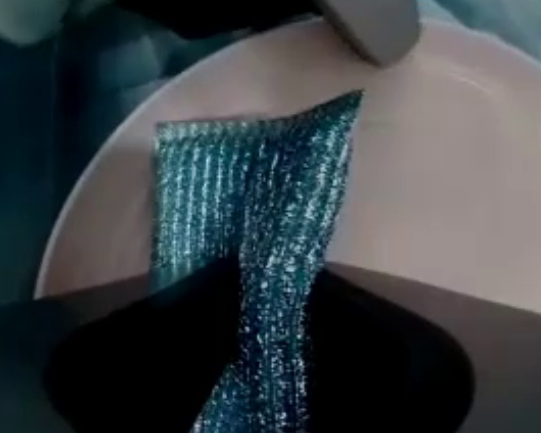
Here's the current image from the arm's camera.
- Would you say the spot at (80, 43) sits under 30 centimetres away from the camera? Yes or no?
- Yes.
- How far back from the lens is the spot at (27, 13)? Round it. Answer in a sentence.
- The spot at (27, 13) lies at roughly 6 centimetres from the camera.
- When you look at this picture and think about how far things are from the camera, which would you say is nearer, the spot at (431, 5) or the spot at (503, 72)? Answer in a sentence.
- The spot at (431, 5) and the spot at (503, 72) differ in depth, and the closer of them is the spot at (503, 72).
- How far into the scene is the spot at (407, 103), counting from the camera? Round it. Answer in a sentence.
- The spot at (407, 103) has a depth from the camera of 12 centimetres.
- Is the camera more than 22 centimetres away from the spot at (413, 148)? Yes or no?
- No.
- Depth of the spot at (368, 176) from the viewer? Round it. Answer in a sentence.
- Looking through the camera, the spot at (368, 176) is about 13 centimetres away.
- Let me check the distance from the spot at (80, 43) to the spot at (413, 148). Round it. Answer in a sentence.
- Between the spot at (80, 43) and the spot at (413, 148), the distance is 19 centimetres.
